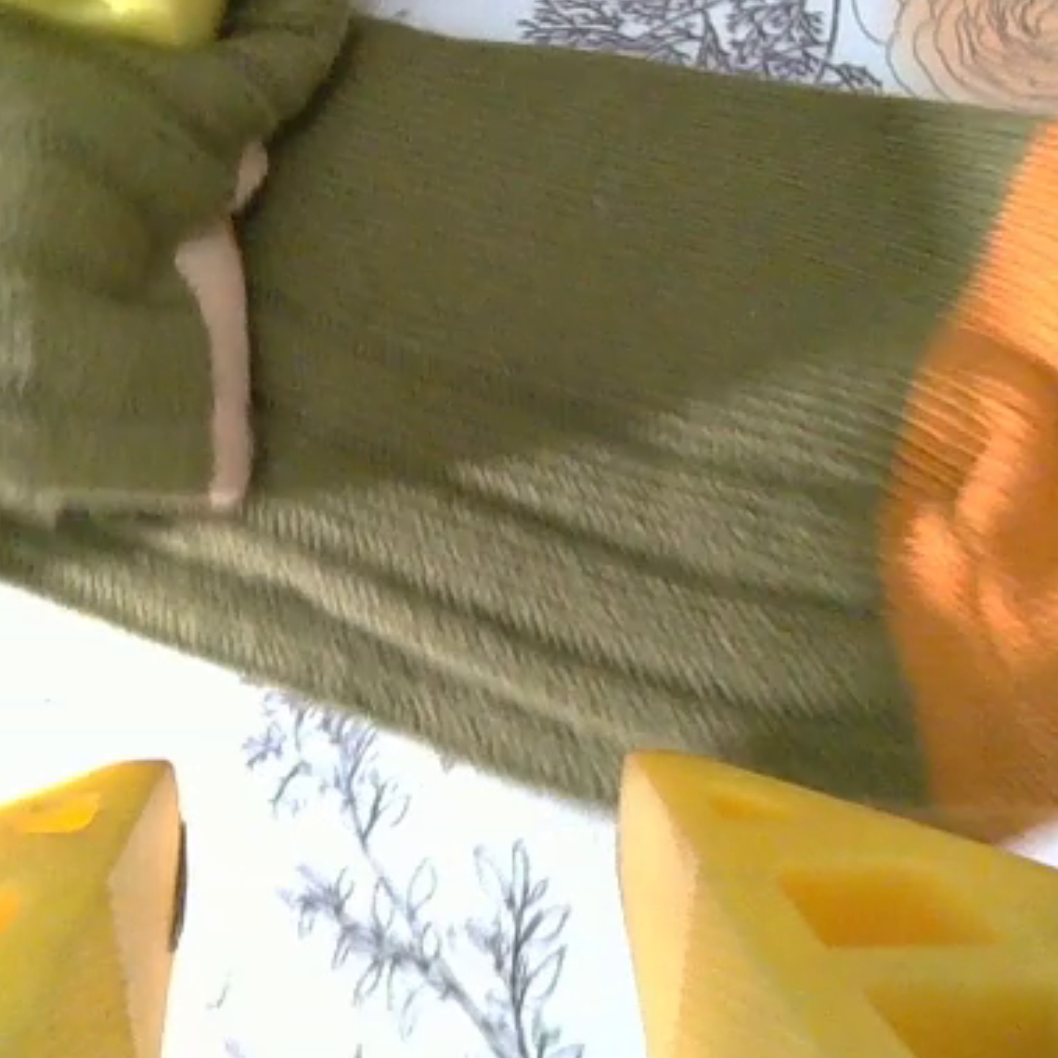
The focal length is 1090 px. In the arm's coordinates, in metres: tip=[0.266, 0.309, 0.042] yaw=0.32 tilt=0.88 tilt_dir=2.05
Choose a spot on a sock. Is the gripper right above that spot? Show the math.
Sock: at (789, 432)
Going straight down, the gripper lands at: (445, 827)
Gap right in the picture ≈ 0.042 m
Gap up in the picture ≈ 0.040 m
Picture right, in the arm's axes = (cos(yaw), sin(yaw)) = (cos(0.32), sin(0.32)) = (0.949, 0.315)
Picture up, in the arm's axes = (-sin(yaw), cos(yaw)) = (-0.315, 0.949)
Move = gap right × picture right + gap up × picture up = 0.042 × (0.949, 0.315) + 0.040 × (-0.315, 0.949) = (0.027, 0.051) m
Goal = tip + move = (0.266, 0.309) + (0.027, 0.051) = (0.293, 0.360) m
Distance to move = √(0.027² + 0.051²) = 0.058 m
Lined up (within 0.02 m)? 0.058 ≥ 0.02, so no
